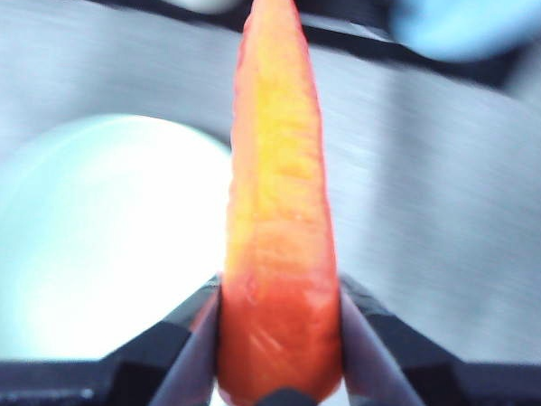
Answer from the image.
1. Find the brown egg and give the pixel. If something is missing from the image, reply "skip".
skip
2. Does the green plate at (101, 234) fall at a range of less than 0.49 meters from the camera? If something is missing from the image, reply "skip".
Yes
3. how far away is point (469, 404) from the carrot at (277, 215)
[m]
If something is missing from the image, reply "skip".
0.064
